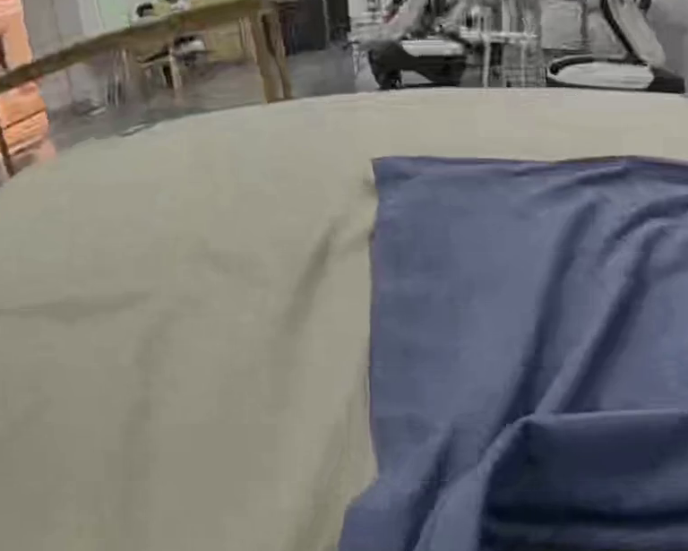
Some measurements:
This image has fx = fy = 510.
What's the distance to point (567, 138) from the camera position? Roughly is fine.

23 inches

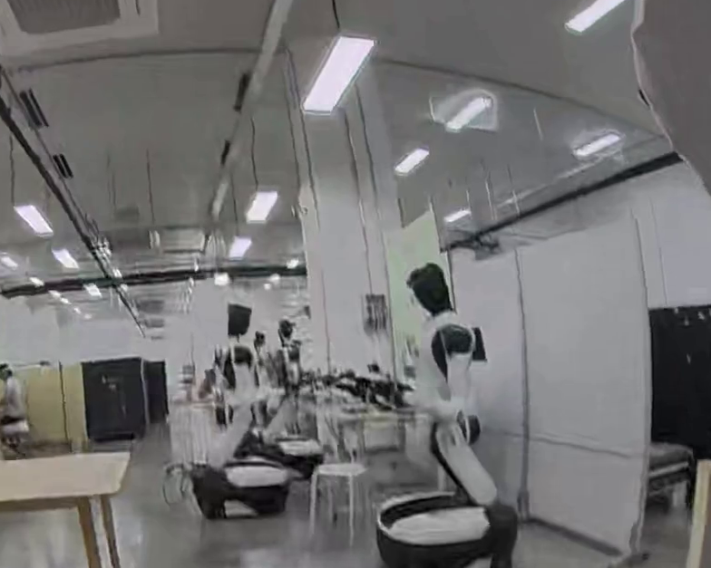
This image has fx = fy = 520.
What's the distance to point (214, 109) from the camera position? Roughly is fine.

286 inches

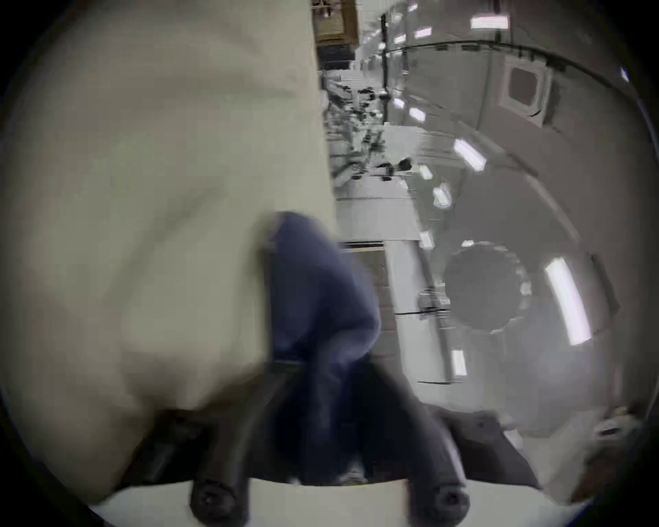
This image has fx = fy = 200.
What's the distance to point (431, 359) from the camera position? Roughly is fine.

213 inches

